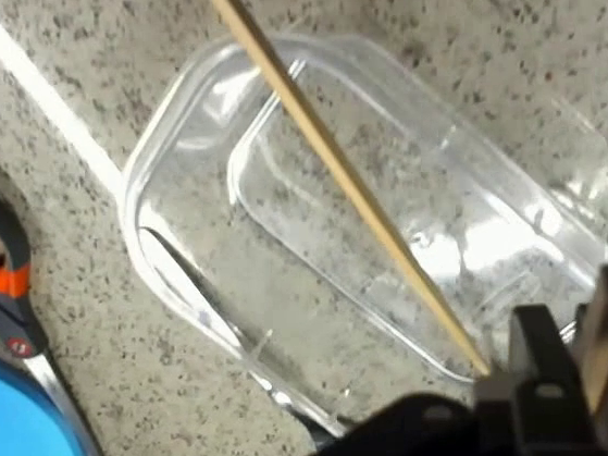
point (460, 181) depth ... 31.5 cm
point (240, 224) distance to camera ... 36.4 cm
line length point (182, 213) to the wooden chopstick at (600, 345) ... 25.5 cm
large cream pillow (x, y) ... no large cream pillow in view
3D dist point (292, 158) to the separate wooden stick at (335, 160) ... 7.0 cm
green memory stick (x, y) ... not found
